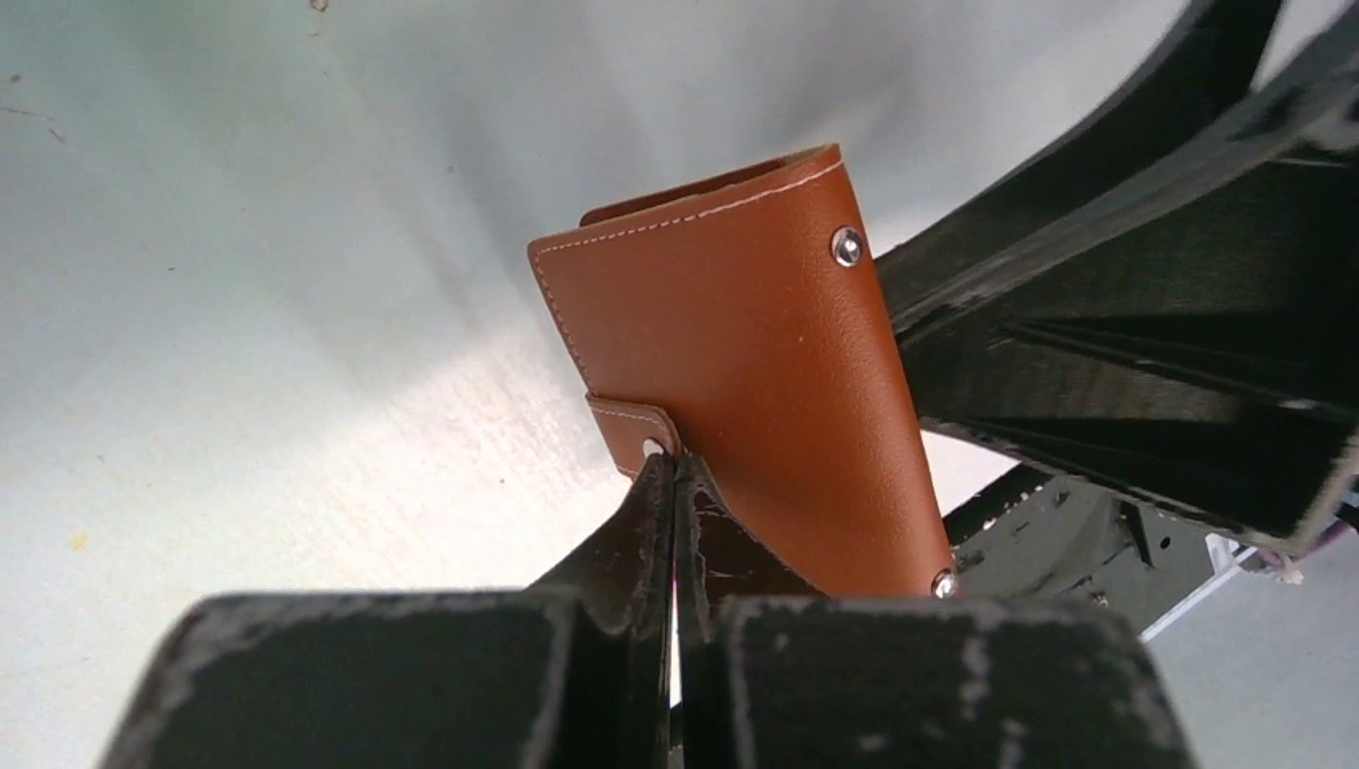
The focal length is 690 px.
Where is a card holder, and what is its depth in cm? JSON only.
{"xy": [710, 279], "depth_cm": 13.9}
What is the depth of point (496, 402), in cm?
20.5
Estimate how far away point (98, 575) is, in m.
0.183
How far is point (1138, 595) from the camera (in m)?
0.326
